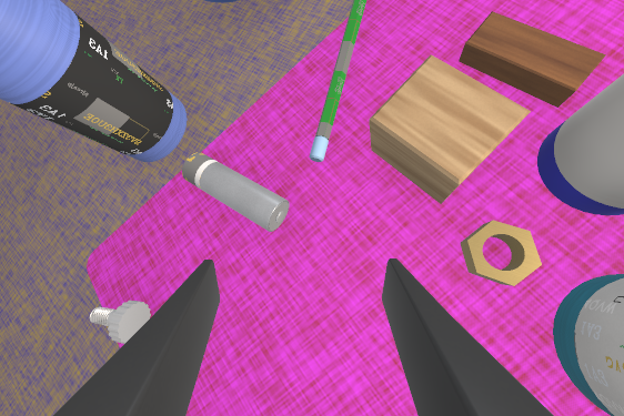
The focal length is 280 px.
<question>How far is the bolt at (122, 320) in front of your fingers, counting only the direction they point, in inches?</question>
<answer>2.0 inches</answer>
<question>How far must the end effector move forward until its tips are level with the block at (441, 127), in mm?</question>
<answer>57 millimetres</answer>
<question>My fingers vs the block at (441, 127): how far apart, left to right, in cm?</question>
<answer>6.0 centimetres to the right</answer>
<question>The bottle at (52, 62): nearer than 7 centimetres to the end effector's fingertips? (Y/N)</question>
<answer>N</answer>
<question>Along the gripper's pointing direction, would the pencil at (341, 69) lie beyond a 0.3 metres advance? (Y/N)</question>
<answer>N</answer>
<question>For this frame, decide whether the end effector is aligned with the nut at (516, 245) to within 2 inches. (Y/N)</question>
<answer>N</answer>
